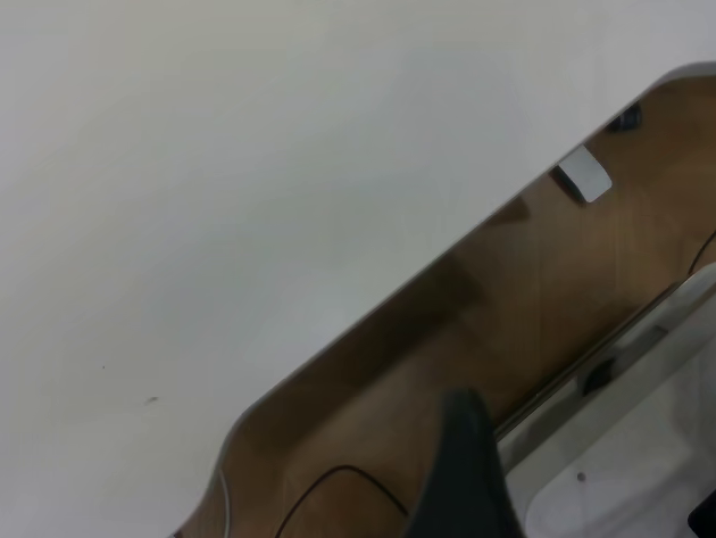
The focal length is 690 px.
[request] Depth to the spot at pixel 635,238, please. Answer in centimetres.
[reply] 92.5 centimetres
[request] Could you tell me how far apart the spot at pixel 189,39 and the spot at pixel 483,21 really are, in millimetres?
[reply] 160 millimetres
